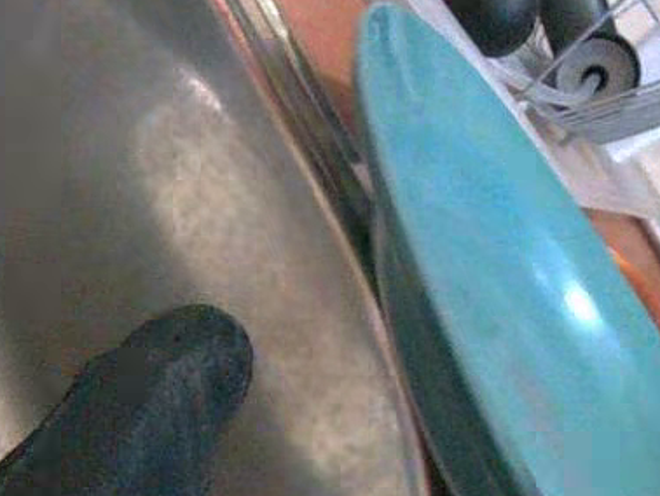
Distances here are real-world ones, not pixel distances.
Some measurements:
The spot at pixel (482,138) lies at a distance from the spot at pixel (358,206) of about 2.3 inches.
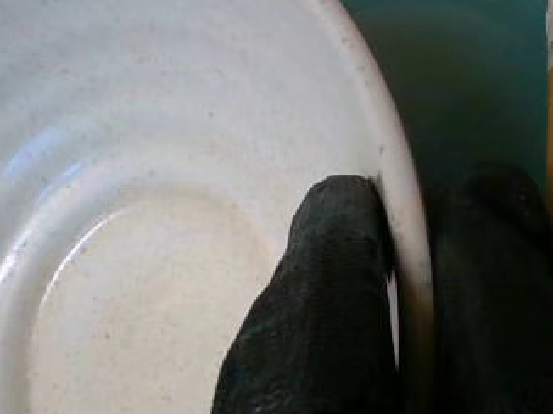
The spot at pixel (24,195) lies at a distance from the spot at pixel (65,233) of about 0.5 inches.
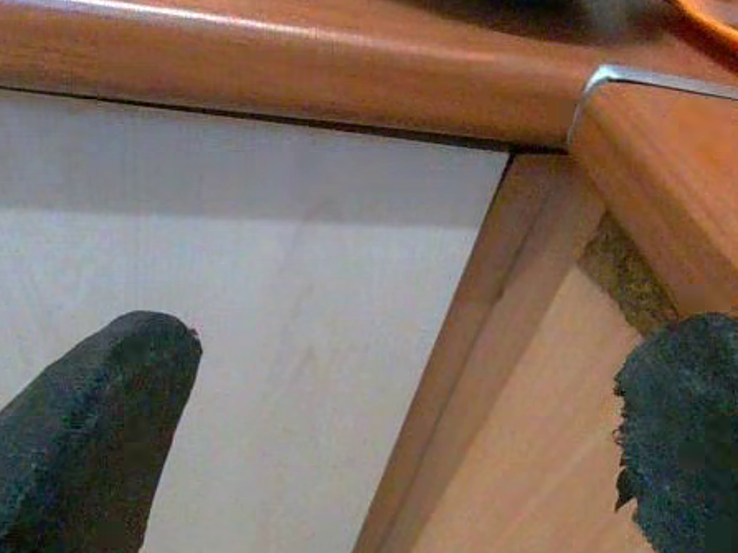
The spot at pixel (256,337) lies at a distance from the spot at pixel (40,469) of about 11.0 inches.
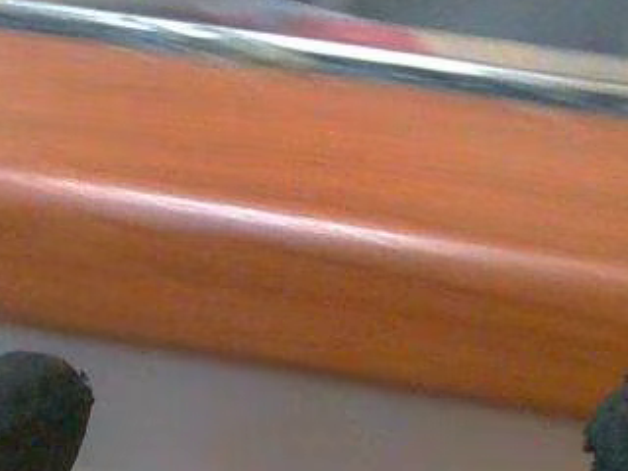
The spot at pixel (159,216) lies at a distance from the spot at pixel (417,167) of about 1.8 inches.
